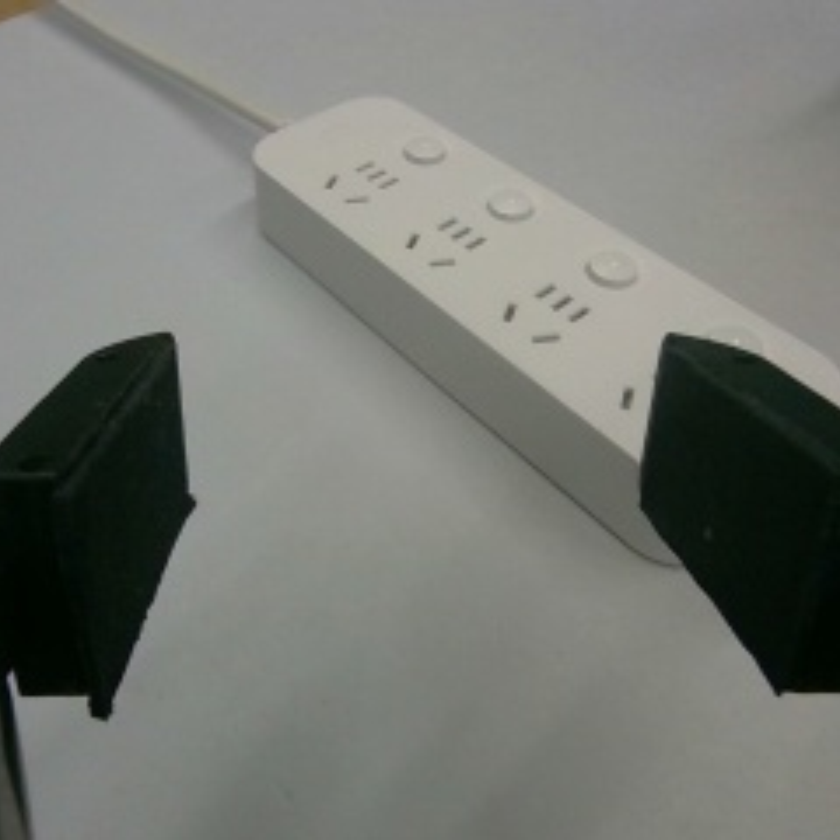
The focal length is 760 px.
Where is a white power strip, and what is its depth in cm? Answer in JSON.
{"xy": [516, 295], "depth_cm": 22.5}
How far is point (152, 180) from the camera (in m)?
0.321
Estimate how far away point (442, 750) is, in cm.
17.3
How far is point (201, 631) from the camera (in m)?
0.193
